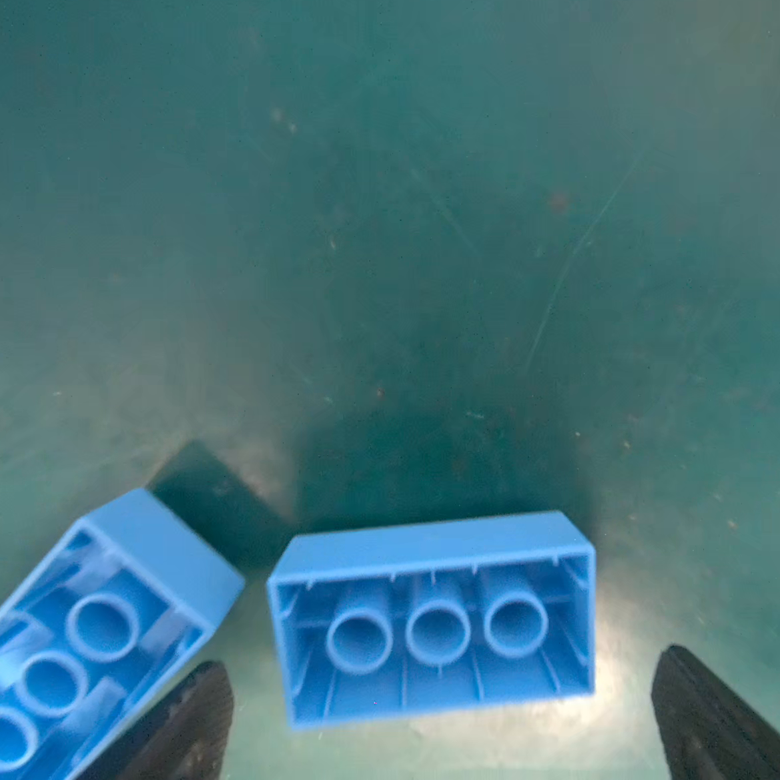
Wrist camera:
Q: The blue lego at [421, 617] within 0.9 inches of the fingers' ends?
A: Yes.
